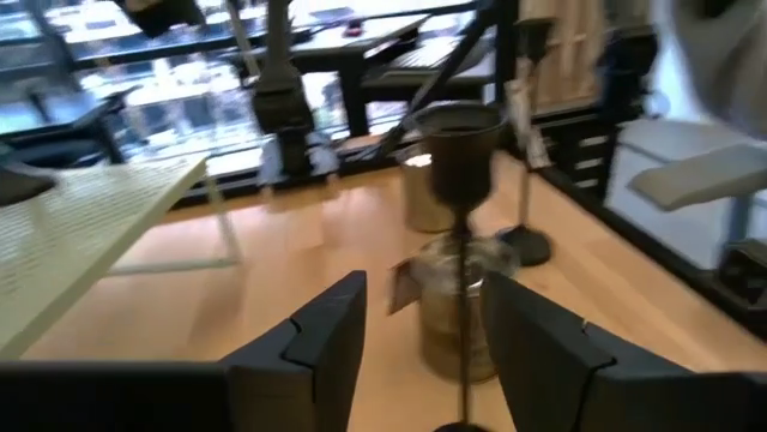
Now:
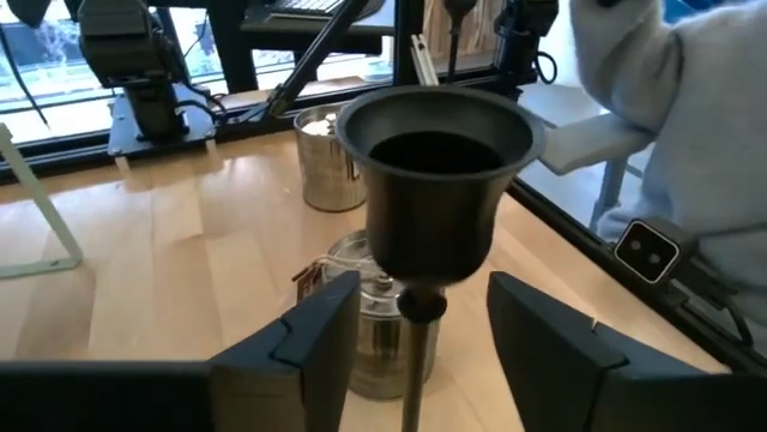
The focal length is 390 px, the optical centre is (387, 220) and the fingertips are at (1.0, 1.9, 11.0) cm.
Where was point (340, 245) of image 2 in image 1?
[430, 246]
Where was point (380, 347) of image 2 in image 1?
[456, 326]
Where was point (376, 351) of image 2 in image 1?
[453, 329]
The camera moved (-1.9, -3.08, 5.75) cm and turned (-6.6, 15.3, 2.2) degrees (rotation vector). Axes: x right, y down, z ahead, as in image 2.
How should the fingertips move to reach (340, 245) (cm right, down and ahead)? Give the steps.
Same point in image 1: (430, 246)
Lens distortion: small
With the camera's turn undone = (430, 246) rotated by (6.6, -15.3, -2.2) degrees = (325, 201)
Disparity in y = 201 - 245 = -44 px
Pixels from centre = 201 - 220 = -19 px
Depth = (focal length * move down - pixels from centre * move ahead) / disparity = (390 * (-3.08) - (-19) * 5.75) / (-44) = (-1201.2 - (-109.25)) / (-44) = -1091.95 / (-44) = 24.8 cm
Right of the camera = (x - centre x) * depth / focal length = (340 - 387) * 24.8 / 390 = -3.0 cm
Down from the camera = (y - centre y) * depth / focal length = (245 - 220) * 24.8 / 390 = 1.6 cm
Offset = (right, down, depth) - fingertips = (-3.0, 1.6, 24.8) - (1.0, 1.9, 11.0) = (-4.0, -0.3, 13.8) cm
Between the fingers? no
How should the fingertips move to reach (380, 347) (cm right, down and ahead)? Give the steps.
Same point in image 1: (456, 326)
Lens distortion: small
With the camera's turn undone = (456, 326) rotated by (6.6, -15.3, -2.2) degrees = (354, 277)
Disparity in y = 277 - 347 = -70 px
Pixels from centre = 277 - 220 = 57 px
Depth = (focal length * move down - pixels from centre * move ahead) / disparity = (390 * (-3.08) - 57 * 5.75) / (-70) = (-1201.2 - 327.75) / (-70) = -1528.95 / (-70) = 21.8 cm
Right of the camera = (x - centre x) * depth / focal length = (380 - 387) * 21.8 / 390 = -0.4 cm
Down from the camera = (y - centre y) * depth / focal length = (347 - 220) * 21.8 / 390 = 7.1 cm
Offset = (right, down, depth) - fingertips = (-0.4, 7.1, 21.8) - (1.0, 1.9, 11.0) = (-1.4, 5.2, 10.8) cm
Between the fingers? no
